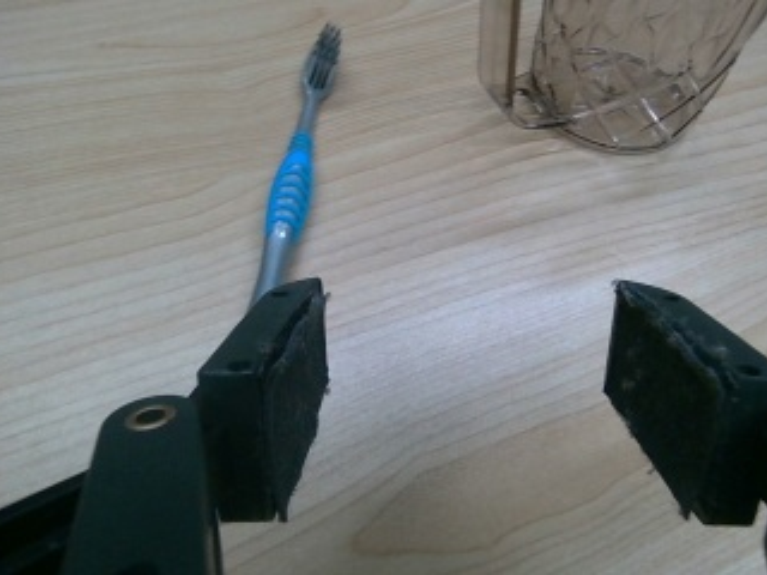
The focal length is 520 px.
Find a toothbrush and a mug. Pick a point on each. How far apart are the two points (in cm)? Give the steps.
Toothbrush: pixel (293, 200), depth: about 16.9 cm
Mug: pixel (617, 65), depth: about 17.4 cm
Offset across the image: about 11.7 cm
Depth offset = 17.4 - 16.9 = 0.5 cm
Distance = sqrt(offset across the image^2 + depth offset^2) = sqrt(11.7^2 + 0.5^2) = 11.7 cm
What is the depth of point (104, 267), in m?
0.164
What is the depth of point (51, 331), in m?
0.151
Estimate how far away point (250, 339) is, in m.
0.077
